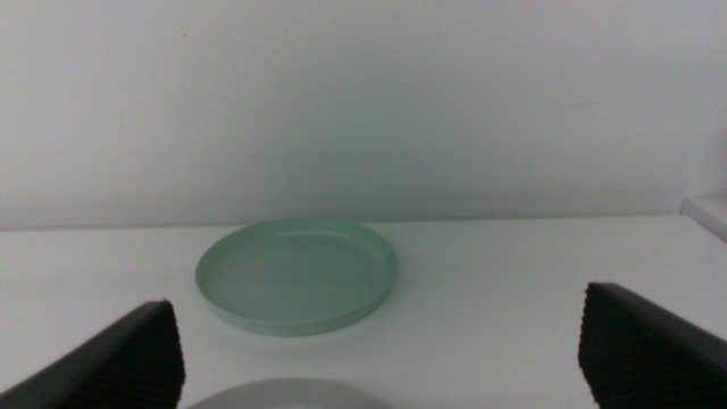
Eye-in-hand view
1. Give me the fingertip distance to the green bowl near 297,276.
38.9 cm.
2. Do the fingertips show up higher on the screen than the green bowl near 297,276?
No.
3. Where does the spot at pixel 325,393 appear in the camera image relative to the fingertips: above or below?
Below.
